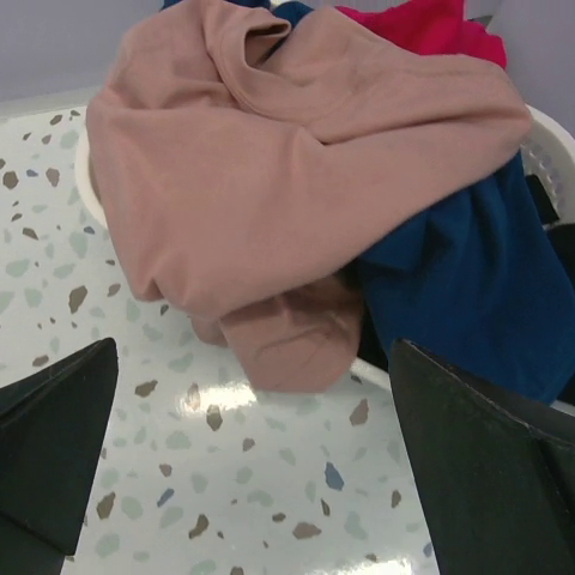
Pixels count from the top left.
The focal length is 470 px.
1. Quick one: is the navy blue cloth at (466, 282) leftward of the tool tip?
No
2. how far forward along the gripper's axis is the navy blue cloth at (466, 282) relative to the finger tips
[cm]
9.7 cm
3. Estimate how much forward motion is left before the fingertips draw level with the pink cloth at (423, 26). [cm]
25.2 cm
4. is the pink cloth at (423, 26) more right than the gripper fingers
Yes
